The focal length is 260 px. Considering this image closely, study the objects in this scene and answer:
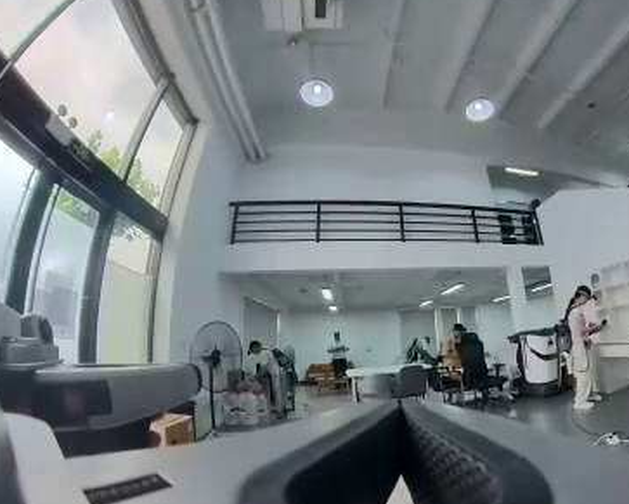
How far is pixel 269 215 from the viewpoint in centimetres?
469.3

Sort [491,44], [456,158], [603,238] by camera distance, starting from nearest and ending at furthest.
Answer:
[603,238] → [491,44] → [456,158]

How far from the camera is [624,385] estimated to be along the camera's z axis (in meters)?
1.519

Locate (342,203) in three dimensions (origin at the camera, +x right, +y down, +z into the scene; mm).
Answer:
(462, -855, 4584)

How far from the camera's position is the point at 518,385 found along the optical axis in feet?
8.915

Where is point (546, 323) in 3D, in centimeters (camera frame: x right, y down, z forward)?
(610.8, 191.6, 491.8)

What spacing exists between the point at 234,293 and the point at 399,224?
3199 mm

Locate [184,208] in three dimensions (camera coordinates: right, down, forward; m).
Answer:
(-1.698, -0.559, 3.459)

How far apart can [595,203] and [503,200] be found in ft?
10.585

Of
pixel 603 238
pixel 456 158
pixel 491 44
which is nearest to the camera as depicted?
pixel 603 238

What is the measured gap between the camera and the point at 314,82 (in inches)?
146.46

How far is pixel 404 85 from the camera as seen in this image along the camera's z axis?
450.8cm

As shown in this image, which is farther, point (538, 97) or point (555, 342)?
point (538, 97)

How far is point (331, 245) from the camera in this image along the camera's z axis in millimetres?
4287

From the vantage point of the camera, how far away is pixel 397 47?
3.824 meters

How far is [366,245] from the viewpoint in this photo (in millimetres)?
4218

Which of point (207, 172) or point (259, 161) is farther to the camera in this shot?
point (259, 161)

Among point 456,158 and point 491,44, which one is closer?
point 491,44

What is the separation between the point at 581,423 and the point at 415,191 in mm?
4423

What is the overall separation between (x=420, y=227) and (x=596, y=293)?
3182 millimetres

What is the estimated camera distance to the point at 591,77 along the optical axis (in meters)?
2.544

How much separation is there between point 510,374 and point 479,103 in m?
4.387

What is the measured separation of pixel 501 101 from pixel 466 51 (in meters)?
1.376
